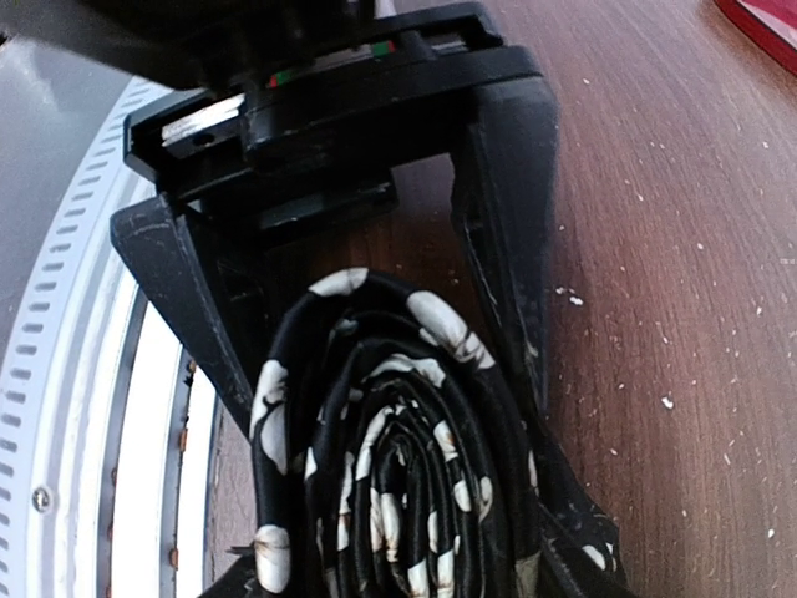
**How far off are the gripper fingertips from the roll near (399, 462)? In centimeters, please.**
2.3cm

